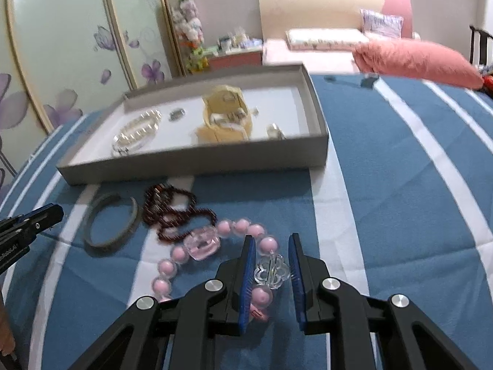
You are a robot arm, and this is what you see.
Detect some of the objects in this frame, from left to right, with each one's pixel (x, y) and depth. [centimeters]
grey bangle bracelet: [112, 245]; 14.9 cm
silver ring: [176, 114]; 29.0 cm
pink bead bracelet: [202, 243]; 13.9 cm
silver ring: [273, 131]; 22.0 cm
grey white tray: [290, 131]; 23.5 cm
white patterned pillow: [312, 39]; 144.5 cm
white patterned pillow: [389, 26]; 148.8 cm
red pillow: [409, 58]; 83.3 cm

